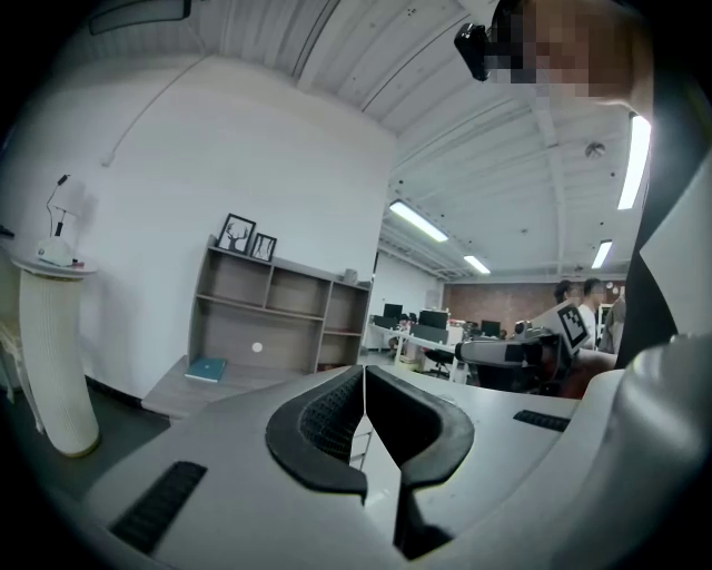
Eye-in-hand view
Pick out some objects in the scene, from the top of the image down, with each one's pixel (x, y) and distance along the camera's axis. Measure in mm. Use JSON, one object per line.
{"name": "black picture frame", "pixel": [226, 242], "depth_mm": 678}
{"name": "black picture frame", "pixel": [260, 251], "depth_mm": 786}
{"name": "black computer monitor", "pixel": [391, 311], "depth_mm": 3876}
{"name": "black computer monitor", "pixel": [438, 320], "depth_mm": 2768}
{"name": "grey wooden shelf", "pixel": [277, 321], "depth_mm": 847}
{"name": "black computer monitor", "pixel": [488, 328], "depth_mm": 3872}
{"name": "black office chair", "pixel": [442, 359], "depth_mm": 2846}
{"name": "white desk", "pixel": [458, 374], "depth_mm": 2797}

